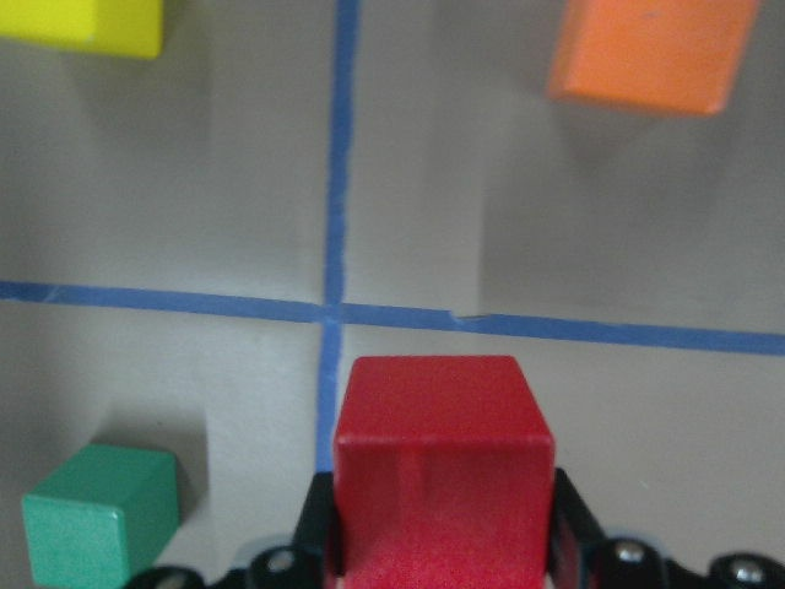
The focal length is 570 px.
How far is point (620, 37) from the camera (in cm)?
17.6
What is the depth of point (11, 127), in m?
0.254
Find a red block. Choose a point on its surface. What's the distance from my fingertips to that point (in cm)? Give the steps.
Where the fingertips would meet: at (436, 500), depth ≈ 16.0 cm
Red block: at (445, 441), depth ≈ 12.8 cm
Ahead = object depth - fingertip depth = 12.8 - 16.0 = -3.2 cm
Right of the fingertips ≈ 0.0 cm
Down from the fingertips ≈ -2.5 cm
Straight-line distance = √(ahead² + right² + down²) = √((-3.2)² + 0.0² + (-2.5)²) = 4.1 cm
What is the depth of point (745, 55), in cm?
21.7
